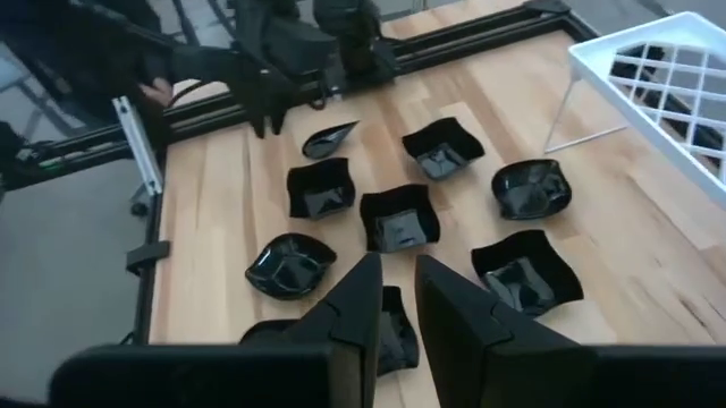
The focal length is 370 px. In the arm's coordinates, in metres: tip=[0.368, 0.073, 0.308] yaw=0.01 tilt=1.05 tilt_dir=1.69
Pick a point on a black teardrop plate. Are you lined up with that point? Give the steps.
Black teardrop plate: at (286, 272)
Where the gripper would land if lowered vertically: below the image
Offset right in the image ≈ -0.155 m
Offset up in the image ≈ 0.160 m
Image right, in the arm's axes = (cos(yaw), sin(yaw)) = (cos(0.01), sin(0.01)) = (1.000, 0.010)
Image up, in the arm's axes = (-sin(yaw), cos(yaw)) = (-0.010, 1.000)
Move = offset right · image right + offset up · image up = -0.155 · (1.000, 0.010) + 0.160 · (-0.010, 1.000) = (-0.157, 0.158) m
Goal = tip + move = (0.368, 0.073) + (-0.157, 0.158) = (0.211, 0.231) m
Distance to move = √((-0.157)² + 0.158²) = 0.223 m
Lined up (within 0.02 m)? 0.223 ≥ 0.02, so no
